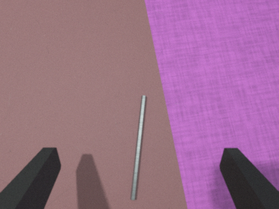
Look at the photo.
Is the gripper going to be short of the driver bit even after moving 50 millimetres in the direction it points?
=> No.
